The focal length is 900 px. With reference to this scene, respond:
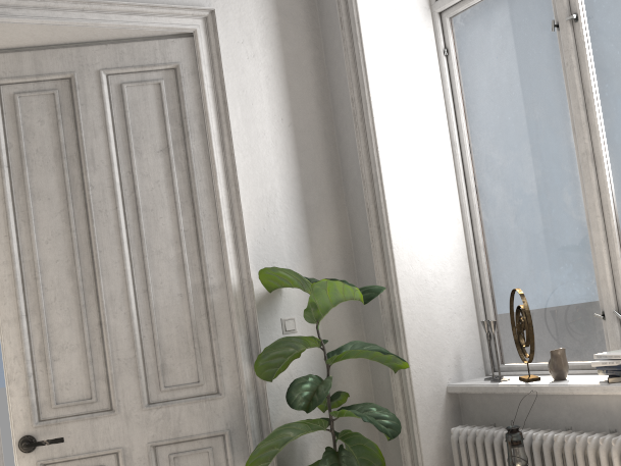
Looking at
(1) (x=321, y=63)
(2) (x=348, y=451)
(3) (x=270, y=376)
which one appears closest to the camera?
(2) (x=348, y=451)

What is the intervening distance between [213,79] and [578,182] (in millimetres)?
1812

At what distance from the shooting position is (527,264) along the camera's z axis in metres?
4.29

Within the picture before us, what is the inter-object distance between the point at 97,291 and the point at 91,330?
0.19 metres

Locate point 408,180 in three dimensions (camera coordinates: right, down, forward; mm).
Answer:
(490, -260, 4497)

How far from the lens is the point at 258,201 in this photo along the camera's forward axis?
4494 mm

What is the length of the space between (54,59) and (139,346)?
4.63 feet

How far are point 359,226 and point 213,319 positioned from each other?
89 cm

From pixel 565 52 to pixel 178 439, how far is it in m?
2.49

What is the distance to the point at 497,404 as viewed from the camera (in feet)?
13.8

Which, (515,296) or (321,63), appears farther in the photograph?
(321,63)

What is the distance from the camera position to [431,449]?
4.34 meters

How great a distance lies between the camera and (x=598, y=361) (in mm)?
3595

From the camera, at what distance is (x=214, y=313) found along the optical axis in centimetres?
434

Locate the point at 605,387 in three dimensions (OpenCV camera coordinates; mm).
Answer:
(1174, 618, 3518)

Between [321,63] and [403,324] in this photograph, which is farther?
[321,63]

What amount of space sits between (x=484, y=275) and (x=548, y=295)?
0.43 meters

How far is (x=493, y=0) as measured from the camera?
4371mm

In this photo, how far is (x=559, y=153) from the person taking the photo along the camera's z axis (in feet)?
13.3

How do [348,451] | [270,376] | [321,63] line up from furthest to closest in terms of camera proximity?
[321,63], [270,376], [348,451]

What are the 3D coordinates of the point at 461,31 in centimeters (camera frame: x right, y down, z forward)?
(77, -103, 460)

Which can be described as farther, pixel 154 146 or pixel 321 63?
pixel 321 63

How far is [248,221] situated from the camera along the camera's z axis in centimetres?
445
